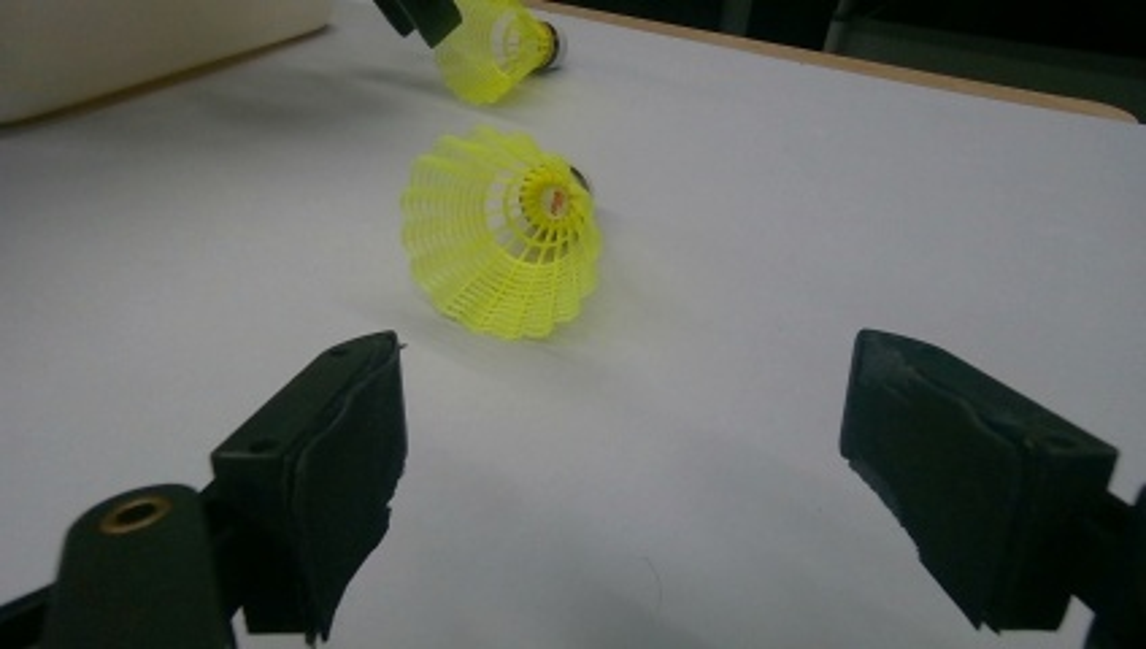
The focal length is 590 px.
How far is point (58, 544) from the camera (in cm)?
12.8
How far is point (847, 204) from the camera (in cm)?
26.0
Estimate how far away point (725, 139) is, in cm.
30.4
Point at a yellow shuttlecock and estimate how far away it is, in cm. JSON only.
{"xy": [498, 231], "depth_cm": 21.5}
